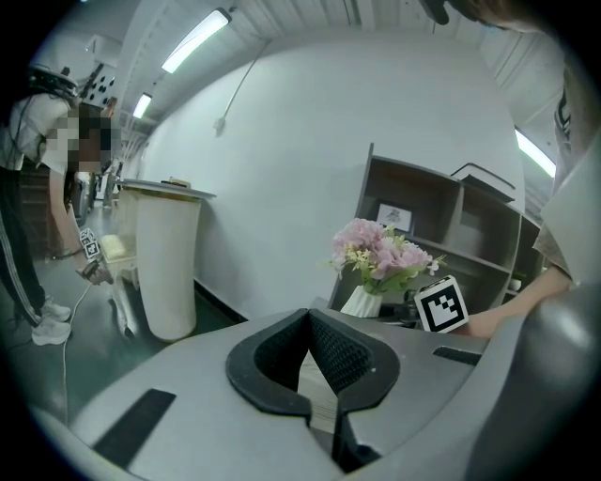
> What's the z-distance of the spot at column 333, row 152 from the camera (metres)? Answer in JSON.
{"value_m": 0.552}
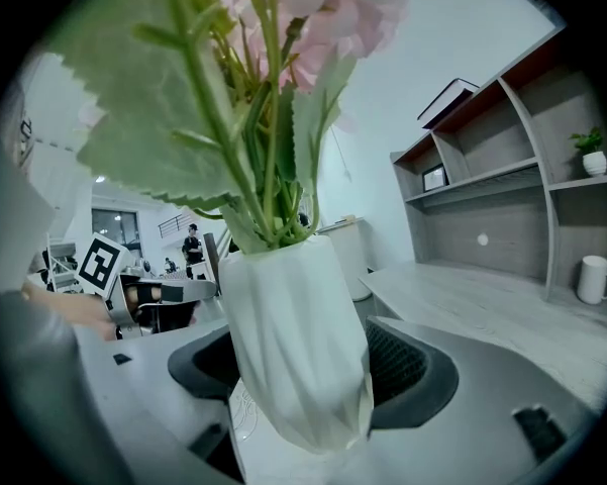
> What's the z-distance of the white ribbed vase at pixel column 296, row 343 from the camera (metres)? Answer in JSON.
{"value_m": 0.070}
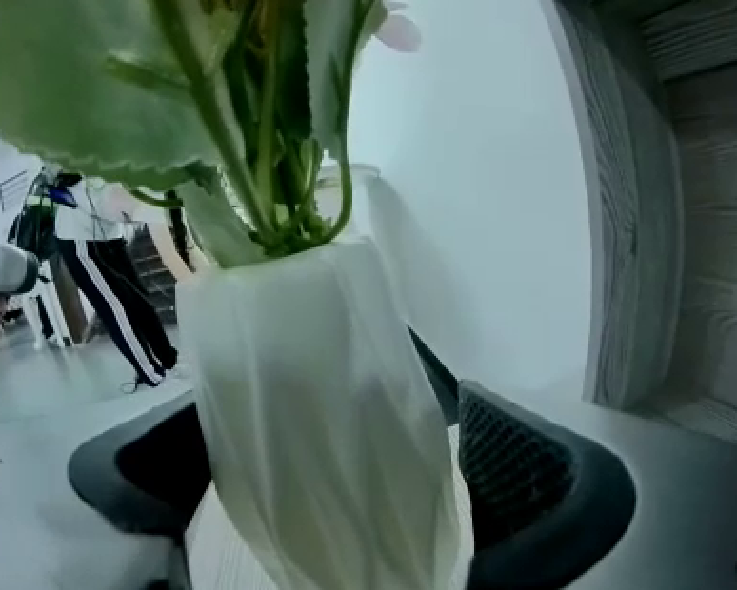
> What's the z-distance of the white ribbed vase at pixel column 326, row 431 from the camera (metres)? Answer in JSON.
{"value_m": 0.079}
